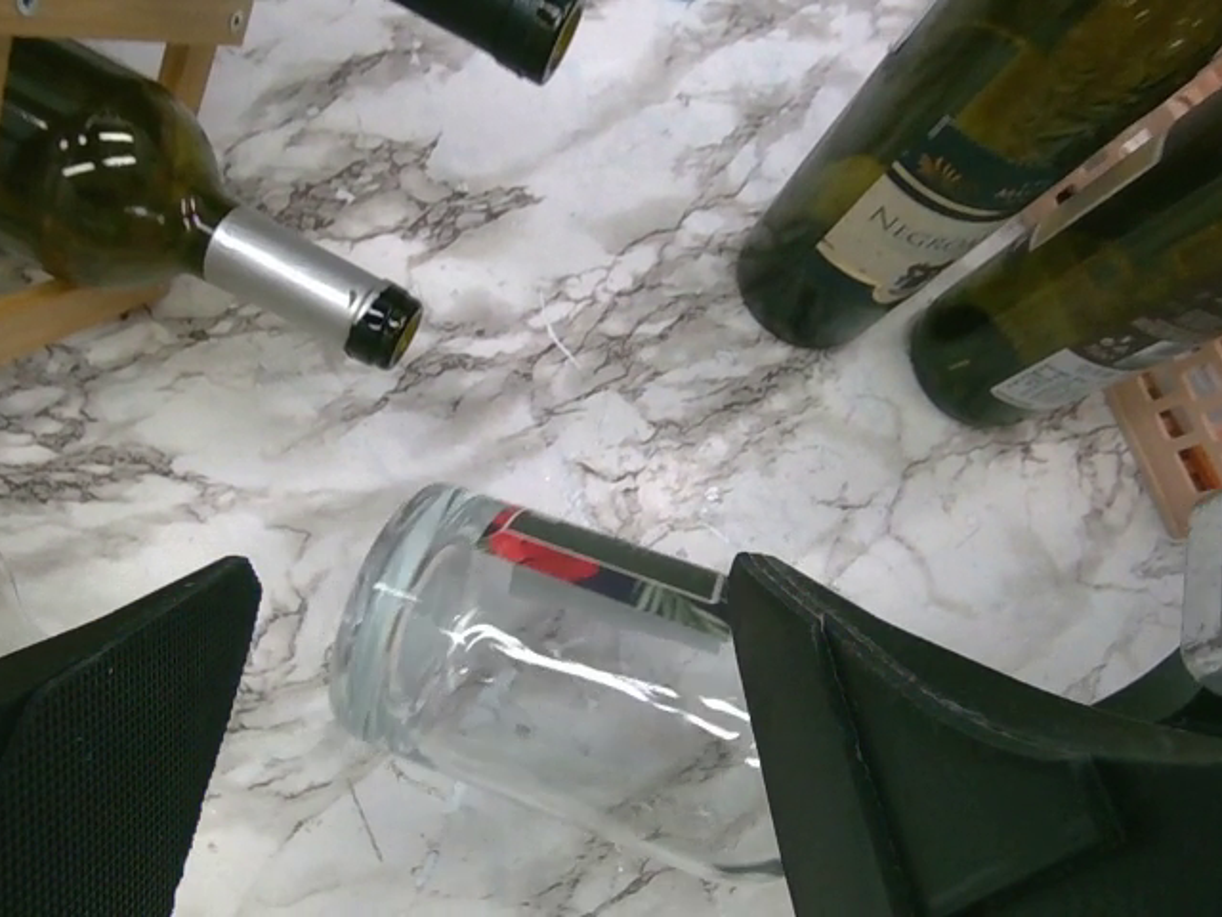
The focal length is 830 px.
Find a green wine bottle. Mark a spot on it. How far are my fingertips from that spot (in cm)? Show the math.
Where the fingertips would meet: at (490, 573), depth: about 14.9 cm
Green wine bottle: at (1182, 249), depth: about 27.4 cm
Forward = object depth - fingertip depth = 27.4 - 14.9 = 12.5 cm
Right of the fingertips: about 22.6 cm
Down from the fingertips: about -9.2 cm
Total distance = sqrt(forward^2 + right^2 + down^2) = sqrt(12.5^2 + 22.6^2 + (-9.2)^2) = 27.4 cm
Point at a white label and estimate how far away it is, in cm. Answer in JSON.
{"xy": [896, 239], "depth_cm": 30.8}
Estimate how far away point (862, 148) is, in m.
0.298
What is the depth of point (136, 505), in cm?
32.5
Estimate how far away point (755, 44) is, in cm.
45.0
